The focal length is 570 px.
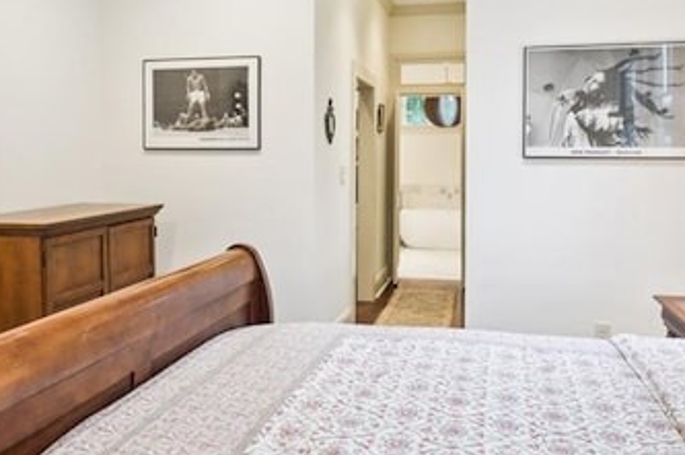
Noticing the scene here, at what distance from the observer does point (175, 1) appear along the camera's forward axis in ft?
11.5

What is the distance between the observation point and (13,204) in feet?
10.3

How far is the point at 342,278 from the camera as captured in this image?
404cm

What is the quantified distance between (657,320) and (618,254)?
0.40 m

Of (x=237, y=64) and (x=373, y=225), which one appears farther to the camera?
(x=373, y=225)

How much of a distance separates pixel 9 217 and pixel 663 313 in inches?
122

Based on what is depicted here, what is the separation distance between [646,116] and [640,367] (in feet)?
6.08

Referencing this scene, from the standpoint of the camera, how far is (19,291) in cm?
271

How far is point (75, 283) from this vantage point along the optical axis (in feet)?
9.45

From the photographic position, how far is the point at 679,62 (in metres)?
2.84

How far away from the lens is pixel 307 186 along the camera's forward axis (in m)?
3.49

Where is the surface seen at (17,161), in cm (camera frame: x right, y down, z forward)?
(-173, -37, 314)

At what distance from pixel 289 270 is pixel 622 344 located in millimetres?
2176

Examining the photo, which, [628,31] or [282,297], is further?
[282,297]

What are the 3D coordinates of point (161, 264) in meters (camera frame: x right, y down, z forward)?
(-1.15, 0.21, 3.82)

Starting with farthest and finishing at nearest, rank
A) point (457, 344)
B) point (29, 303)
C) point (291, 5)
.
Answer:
1. point (291, 5)
2. point (29, 303)
3. point (457, 344)

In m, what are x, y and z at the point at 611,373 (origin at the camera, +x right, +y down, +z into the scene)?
(0.71, 0.37, 1.55)

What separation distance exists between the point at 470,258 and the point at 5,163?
8.33 ft

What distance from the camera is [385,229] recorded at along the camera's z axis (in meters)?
5.46

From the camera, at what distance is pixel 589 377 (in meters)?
1.52

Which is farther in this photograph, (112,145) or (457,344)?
(112,145)

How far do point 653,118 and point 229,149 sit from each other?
2438mm

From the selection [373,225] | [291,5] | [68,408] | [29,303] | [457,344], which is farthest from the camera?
[373,225]
